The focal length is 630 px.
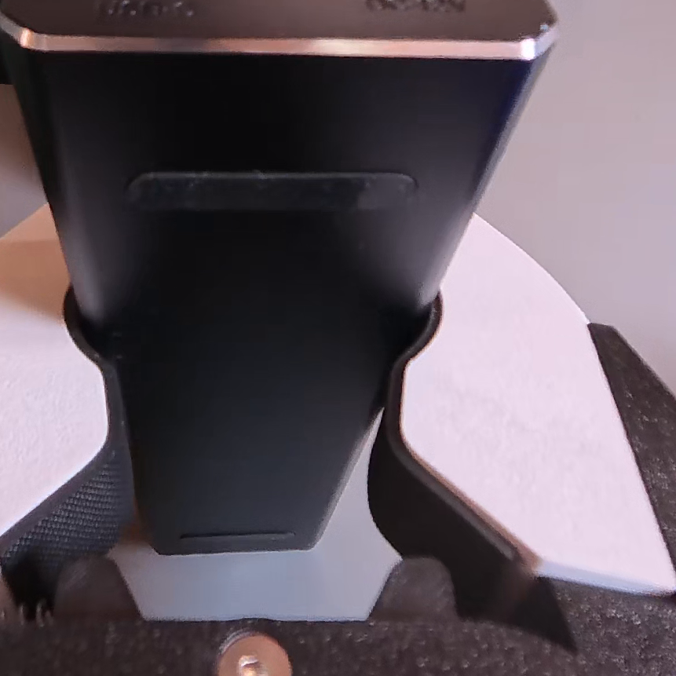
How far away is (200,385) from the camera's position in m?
0.096

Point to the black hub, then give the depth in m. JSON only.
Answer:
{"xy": [268, 213], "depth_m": 0.066}

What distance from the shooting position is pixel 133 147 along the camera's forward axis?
5.6 centimetres

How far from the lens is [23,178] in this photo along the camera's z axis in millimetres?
283

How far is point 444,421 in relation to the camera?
8.1 cm

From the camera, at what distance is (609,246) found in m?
0.258

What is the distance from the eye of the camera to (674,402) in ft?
0.285

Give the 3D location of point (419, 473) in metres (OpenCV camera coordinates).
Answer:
(0.008, 0.014, 0.075)

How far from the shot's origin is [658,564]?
7.1 cm

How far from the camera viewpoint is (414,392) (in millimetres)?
84
